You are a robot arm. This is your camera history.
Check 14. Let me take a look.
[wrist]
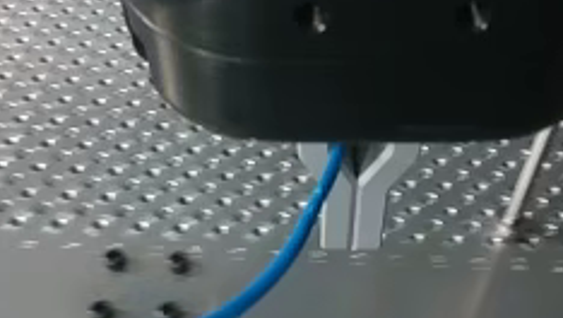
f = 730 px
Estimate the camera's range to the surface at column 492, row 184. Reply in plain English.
From the viewpoint of this photo, the surface at column 492, row 184 is 15.8 inches away.
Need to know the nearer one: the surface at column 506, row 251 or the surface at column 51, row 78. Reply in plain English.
Of the two, the surface at column 506, row 251 and the surface at column 51, row 78, the one nearest the camera is the surface at column 506, row 251.
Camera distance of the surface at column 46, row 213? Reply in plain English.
The image puts the surface at column 46, row 213 at a depth of 14.6 inches.
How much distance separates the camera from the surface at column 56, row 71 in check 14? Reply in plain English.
The surface at column 56, row 71 in check 14 lies at roughly 18.3 inches from the camera.
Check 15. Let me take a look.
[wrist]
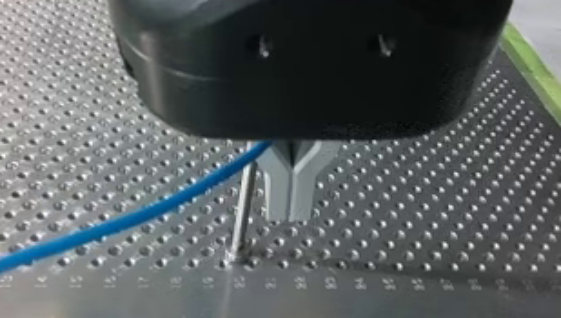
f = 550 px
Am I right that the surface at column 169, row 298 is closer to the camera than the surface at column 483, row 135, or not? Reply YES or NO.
YES
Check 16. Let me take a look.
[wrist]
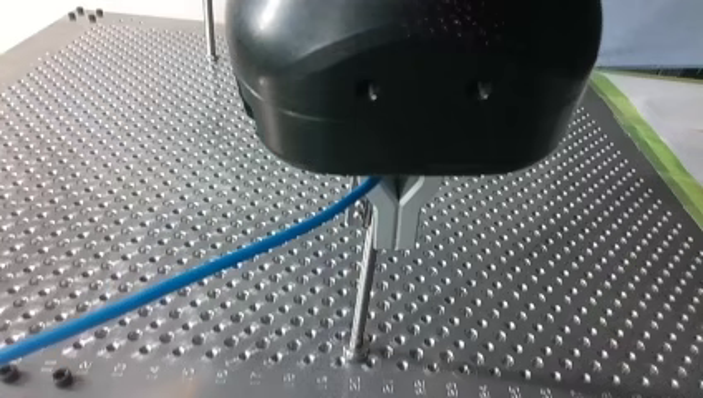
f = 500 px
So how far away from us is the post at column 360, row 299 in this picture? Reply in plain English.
In this image, the depth of the post at column 360, row 299 is roughly 11.7 inches.
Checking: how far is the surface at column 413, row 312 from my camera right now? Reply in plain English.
The distance between the camera and the surface at column 413, row 312 comes out to 14.1 inches.
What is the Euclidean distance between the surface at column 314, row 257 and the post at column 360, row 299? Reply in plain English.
Taking depth into account, the surface at column 314, row 257 and the post at column 360, row 299 are 4.1 inches apart.
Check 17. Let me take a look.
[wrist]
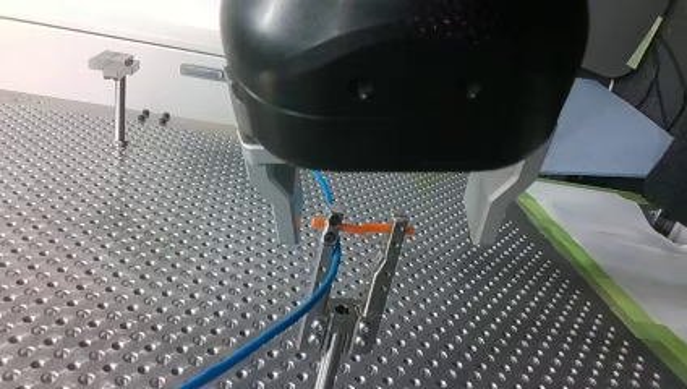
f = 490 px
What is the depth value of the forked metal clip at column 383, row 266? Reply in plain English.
The z-distance from the camera to the forked metal clip at column 383, row 266 is 7.4 inches.
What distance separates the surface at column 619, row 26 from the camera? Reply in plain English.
Looking through the camera, the surface at column 619, row 26 is about 49.1 inches away.
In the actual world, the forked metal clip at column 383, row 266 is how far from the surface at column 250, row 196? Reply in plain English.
The direct distance between the forked metal clip at column 383, row 266 and the surface at column 250, row 196 works out to 15.8 inches.
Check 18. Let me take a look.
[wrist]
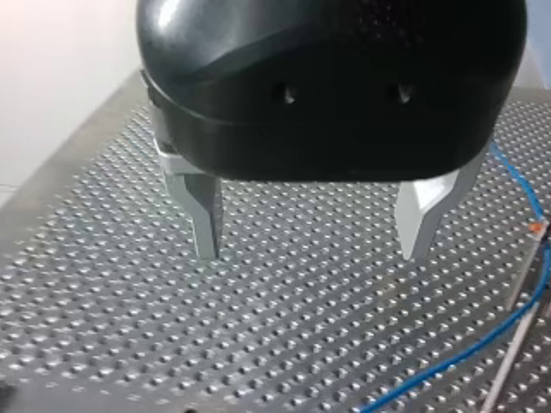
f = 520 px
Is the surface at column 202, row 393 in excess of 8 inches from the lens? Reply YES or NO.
YES
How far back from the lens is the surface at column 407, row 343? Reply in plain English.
The range from the camera to the surface at column 407, row 343 is 16.0 inches.
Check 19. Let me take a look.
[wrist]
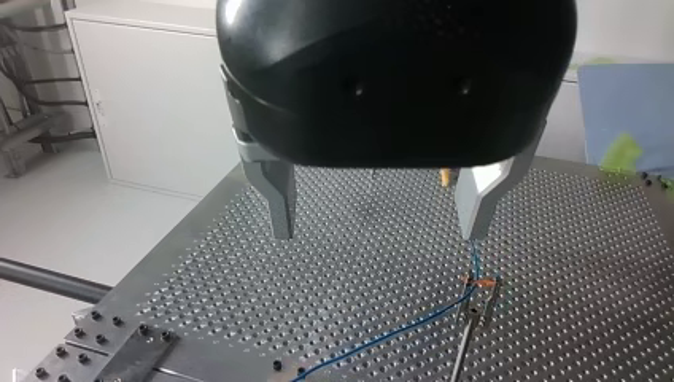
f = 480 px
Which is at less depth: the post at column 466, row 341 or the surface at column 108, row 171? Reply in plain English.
Comparing the post at column 466, row 341 with the surface at column 108, row 171, the nearer to the camera is the post at column 466, row 341.
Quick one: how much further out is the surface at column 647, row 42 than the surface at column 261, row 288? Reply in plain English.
Along the optical axis, the surface at column 647, row 42 lies beyond the surface at column 261, row 288 by 22.3 inches.
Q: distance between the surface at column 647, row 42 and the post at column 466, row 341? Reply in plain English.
The 3D distance between the surface at column 647, row 42 and the post at column 466, row 341 comes to 44.2 inches.
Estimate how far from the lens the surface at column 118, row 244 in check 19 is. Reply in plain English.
The image puts the surface at column 118, row 244 in check 19 at a depth of 70.1 inches.
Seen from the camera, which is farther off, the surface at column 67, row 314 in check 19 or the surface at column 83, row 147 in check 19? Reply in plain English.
Seen from the camera, of the surface at column 67, row 314 in check 19 and the surface at column 83, row 147 in check 19 the further one is the surface at column 83, row 147 in check 19.
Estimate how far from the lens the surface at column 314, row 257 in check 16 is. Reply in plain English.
The image puts the surface at column 314, row 257 in check 16 at a depth of 15.5 inches.
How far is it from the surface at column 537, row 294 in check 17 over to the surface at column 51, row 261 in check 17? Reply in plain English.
A straight line from the surface at column 537, row 294 in check 17 to the surface at column 51, row 261 in check 17 would be 17.3 inches long.
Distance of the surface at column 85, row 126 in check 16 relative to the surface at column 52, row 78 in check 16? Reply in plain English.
From the surface at column 52, row 78 in check 16 to the surface at column 85, row 126 in check 16 it is 5.3 inches.
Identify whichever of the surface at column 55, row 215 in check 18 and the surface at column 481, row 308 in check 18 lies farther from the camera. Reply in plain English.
Between the surface at column 481, row 308 in check 18 and the surface at column 55, row 215 in check 18, the one that lies farther from the camera is the surface at column 55, row 215 in check 18.
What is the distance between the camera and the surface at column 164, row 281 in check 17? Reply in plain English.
From where the picture was taken, the surface at column 164, row 281 in check 17 is about 15.4 inches away.
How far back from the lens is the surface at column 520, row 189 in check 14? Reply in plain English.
The distance between the lens and the surface at column 520, row 189 in check 14 is 14.0 inches.
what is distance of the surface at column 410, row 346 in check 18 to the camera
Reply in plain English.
The range from the camera to the surface at column 410, row 346 in check 18 is 15.9 inches.
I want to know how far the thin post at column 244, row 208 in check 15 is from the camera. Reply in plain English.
The image puts the thin post at column 244, row 208 in check 15 at a depth of 13.2 inches.
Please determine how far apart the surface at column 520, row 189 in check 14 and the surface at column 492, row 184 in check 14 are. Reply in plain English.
The surface at column 520, row 189 in check 14 and the surface at column 492, row 184 in check 14 sit about 1.8 inches from each other.
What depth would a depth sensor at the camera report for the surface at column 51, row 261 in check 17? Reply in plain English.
The camera sees the surface at column 51, row 261 in check 17 at a depth of 15.3 inches.
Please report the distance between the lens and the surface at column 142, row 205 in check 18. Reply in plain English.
The surface at column 142, row 205 in check 18 lies at roughly 21.6 inches from the camera.
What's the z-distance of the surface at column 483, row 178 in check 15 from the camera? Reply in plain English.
The surface at column 483, row 178 in check 15 lies at roughly 18.6 inches from the camera.
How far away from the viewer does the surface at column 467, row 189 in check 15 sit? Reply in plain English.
The camera sees the surface at column 467, row 189 in check 15 at a depth of 18.0 inches.
